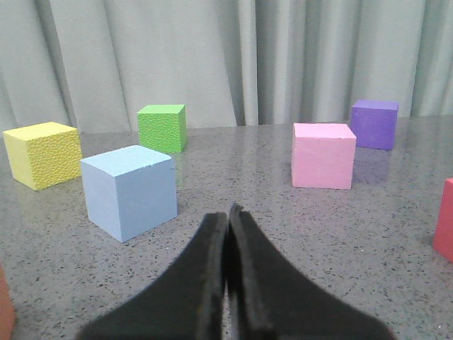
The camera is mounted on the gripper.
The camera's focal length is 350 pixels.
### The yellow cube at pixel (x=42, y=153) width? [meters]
about 0.085 meters

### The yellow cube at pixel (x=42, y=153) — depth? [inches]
about 15.5 inches

